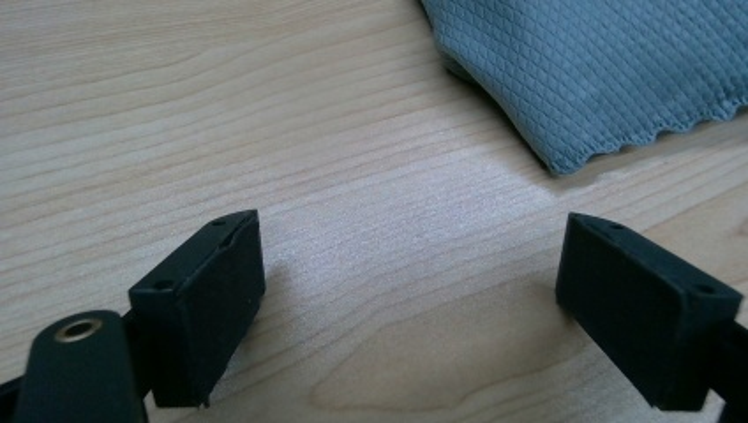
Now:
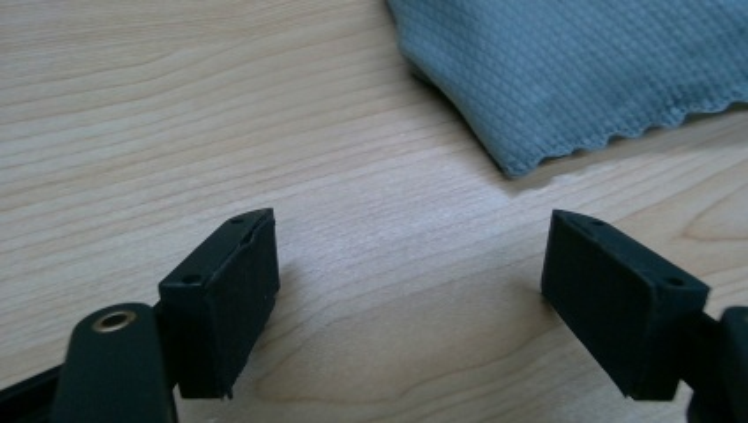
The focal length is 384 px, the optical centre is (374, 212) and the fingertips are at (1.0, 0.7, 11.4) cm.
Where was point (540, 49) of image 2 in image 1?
[588, 42]
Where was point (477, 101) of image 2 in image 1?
[522, 97]
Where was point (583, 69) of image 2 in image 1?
[632, 62]
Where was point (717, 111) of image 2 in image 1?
out of view
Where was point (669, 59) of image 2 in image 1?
[722, 49]
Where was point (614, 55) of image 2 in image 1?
[665, 47]
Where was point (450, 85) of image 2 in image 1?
[493, 81]
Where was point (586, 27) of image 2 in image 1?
[636, 18]
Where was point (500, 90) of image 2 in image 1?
[546, 86]
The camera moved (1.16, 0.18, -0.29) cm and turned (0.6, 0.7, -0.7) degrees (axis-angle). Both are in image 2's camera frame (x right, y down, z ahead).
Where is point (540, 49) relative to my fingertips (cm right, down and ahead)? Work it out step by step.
Same point in image 1: (588, 42)
Lens distortion: small
Corrected for the turn = (588, 42) rotated by (-0.6, -0.7, 0.7) degrees = (583, 50)
Disparity in x = 583 - 540 = 43 px
Pixels from centre = 583 - 374 = 209 px
Depth = (focal length * move right - pixels from centre * move ahead) / disparity = (384 * 1.16 - 209 * (-0.29)) / 43 = (445.44 - (-60.61)) / 43 = 506.05 / 43 = 11.8 cm
Right of the camera = (x - centre x) * depth / focal length = (540 - 374) * 11.8 / 384 = 5.1 cm
Down from the camera = (y - centre y) * depth / focal length = (49 - 212) * 11.8 / 384 = -5.0 cm
Offset = (right, down, depth) - fingertips = (5.1, -5.0, 11.8) - (1.0, 0.7, 11.4) = (4.1, -5.7, 0.4) cm
Would closing now pinch that exact spot? no
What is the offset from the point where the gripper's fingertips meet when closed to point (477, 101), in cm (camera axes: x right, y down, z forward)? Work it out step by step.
Same point in image 1: (522, 97)
Lens distortion: small
Corrected for the turn = (522, 97) rotated by (-0.6, -0.7, 0.7) degrees = (518, 104)
Disparity in x = 518 - 477 = 41 px
Pixels from centre = 518 - 374 = 144 px
Depth = (focal length * move right - pixels from centre * move ahead) / disparity = (384 * 1.16 - 144 * (-0.29)) / 41 = (445.44 - (-41.76)) / 41 = 487.2 / 41 = 11.9 cm
Right of the camera = (x - centre x) * depth / focal length = (477 - 374) * 11.9 / 384 = 3.2 cm
Down from the camera = (y - centre y) * depth / focal length = (101 - 212) * 11.9 / 384 = -3.4 cm
Offset = (right, down, depth) - fingertips = (3.2, -3.4, 11.9) - (1.0, 0.7, 11.4) = (2.2, -4.1, 0.5) cm
Would closing now pinch that exact spot? no
